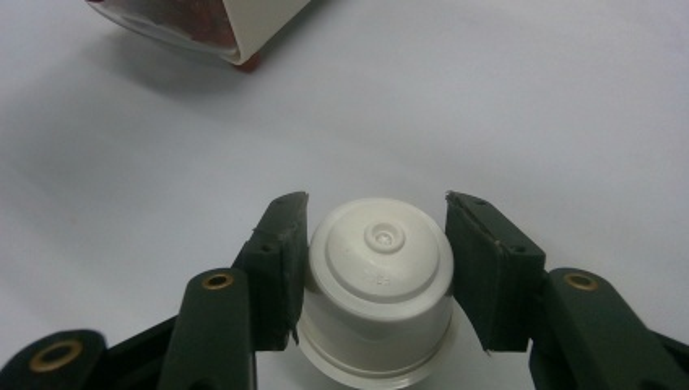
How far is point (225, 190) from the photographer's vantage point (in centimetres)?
16.3

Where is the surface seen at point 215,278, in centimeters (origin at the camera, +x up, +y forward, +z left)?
(-1.6, 6.8, 2.5)

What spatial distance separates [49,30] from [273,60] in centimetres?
16.4

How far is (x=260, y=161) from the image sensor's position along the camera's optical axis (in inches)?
6.70

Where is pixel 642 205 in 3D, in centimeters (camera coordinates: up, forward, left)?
(-0.5, 14.8, -12.6)

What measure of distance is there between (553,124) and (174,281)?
18.8cm

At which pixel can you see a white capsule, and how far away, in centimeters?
(379,285), 8.3 centimeters

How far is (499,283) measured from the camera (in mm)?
72

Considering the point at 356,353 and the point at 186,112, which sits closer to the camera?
the point at 356,353

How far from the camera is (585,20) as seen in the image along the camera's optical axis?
8.39 inches

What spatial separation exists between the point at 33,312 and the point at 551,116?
9.62 inches

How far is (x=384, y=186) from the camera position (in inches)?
6.29

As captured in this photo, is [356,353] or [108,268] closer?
[356,353]

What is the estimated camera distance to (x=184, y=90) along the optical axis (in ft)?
0.654

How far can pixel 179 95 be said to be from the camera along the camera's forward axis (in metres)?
0.197

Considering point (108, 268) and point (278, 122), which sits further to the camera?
point (278, 122)

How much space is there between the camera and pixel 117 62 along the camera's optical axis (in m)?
0.215

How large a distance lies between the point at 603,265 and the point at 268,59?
19.5 centimetres
